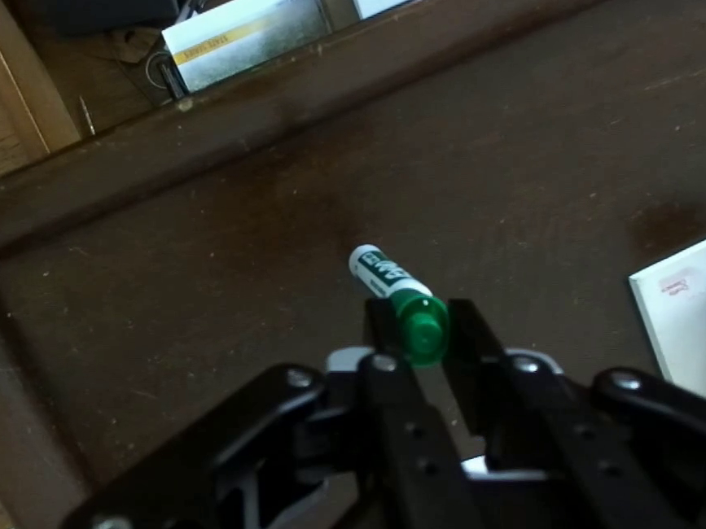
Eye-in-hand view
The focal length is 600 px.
In this image, the depth of the green cap at <424, 339> is roughly 162 millimeters.
Of the point at <581, 322> and the point at <403, 291>, nearest the camera position is the point at <403, 291>.
Judging by eye, the point at <422, 343> is 162 millimeters from the camera.
Measured in 3D, the distance from the green cap at <424, 339> to the point at <422, 343> is 1 millimeter.
